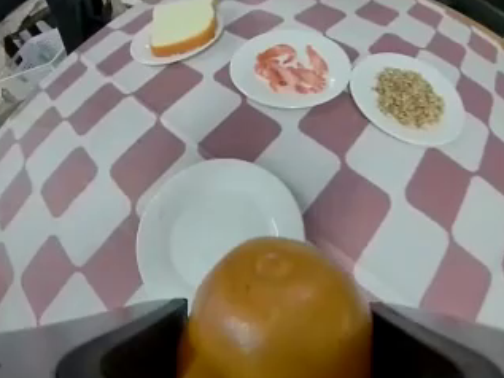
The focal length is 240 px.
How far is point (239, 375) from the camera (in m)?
0.056
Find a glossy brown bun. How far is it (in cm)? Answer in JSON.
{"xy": [274, 345], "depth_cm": 5.8}
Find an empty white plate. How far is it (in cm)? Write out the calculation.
Location: (220, 221)
Opposite edges: (137, 261), (283, 183)
Size in pixels = √((283 − 137)² + (261 − 183)²) = 166 px
Real size ≈ 15.6 cm
Distance = focal length × real size ÷ size in pixels = 240 × 15.6 ÷ 166 = 22.6 cm
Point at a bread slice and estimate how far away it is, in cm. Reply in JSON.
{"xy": [182, 27], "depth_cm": 30.0}
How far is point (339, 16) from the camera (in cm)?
34.5
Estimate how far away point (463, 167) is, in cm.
23.5
